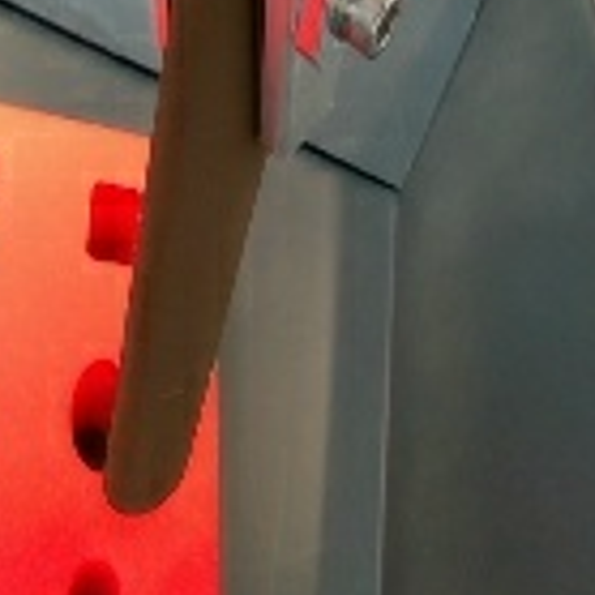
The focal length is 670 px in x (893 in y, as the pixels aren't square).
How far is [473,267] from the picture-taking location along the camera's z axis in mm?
369

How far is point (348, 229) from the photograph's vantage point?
431 millimetres

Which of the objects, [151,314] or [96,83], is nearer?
[151,314]

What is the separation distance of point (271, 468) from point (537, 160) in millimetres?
179

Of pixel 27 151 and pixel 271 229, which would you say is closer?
pixel 27 151

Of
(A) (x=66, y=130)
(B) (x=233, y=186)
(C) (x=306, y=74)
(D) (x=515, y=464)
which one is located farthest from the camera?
(A) (x=66, y=130)

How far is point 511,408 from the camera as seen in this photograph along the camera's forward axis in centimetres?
31.5

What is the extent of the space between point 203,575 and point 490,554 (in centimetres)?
12.0

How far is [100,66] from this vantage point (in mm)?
414

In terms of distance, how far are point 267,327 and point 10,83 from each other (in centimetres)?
19.2

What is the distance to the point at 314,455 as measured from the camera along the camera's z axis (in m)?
0.357

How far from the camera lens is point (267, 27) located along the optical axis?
121mm

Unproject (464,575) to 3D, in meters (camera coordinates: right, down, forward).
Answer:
(0.069, 0.087, 0.304)

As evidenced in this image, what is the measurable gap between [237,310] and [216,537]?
12.6 cm

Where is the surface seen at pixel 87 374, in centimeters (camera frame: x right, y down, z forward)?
(-8.9, 2.5, 27.9)

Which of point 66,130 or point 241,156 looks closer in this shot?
point 241,156

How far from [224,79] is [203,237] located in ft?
0.109

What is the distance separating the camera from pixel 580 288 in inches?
12.04

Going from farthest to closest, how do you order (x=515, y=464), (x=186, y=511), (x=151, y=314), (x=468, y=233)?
(x=468, y=233) → (x=515, y=464) → (x=186, y=511) → (x=151, y=314)

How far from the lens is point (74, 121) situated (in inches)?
12.86

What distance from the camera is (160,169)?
0.146m

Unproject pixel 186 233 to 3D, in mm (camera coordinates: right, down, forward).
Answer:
(-26, -11, 152)

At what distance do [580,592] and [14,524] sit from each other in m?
0.204
